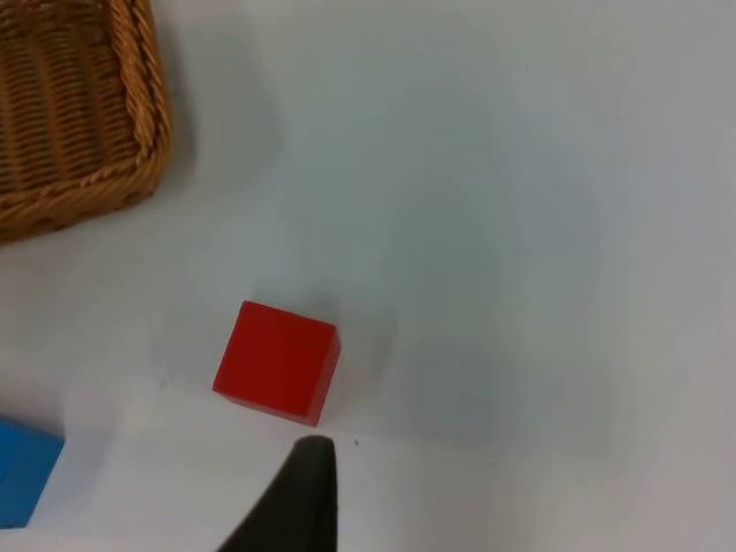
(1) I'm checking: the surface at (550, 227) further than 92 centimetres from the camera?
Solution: No
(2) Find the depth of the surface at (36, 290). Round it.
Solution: 41 centimetres
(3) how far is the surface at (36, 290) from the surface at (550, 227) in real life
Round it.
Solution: 30 centimetres
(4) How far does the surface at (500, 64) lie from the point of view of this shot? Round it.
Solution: 45 centimetres
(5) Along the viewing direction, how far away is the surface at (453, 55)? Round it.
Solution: 45 centimetres
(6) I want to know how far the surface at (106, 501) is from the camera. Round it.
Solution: 37 centimetres
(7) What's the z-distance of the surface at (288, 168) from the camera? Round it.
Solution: 43 centimetres
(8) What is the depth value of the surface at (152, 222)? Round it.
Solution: 42 centimetres
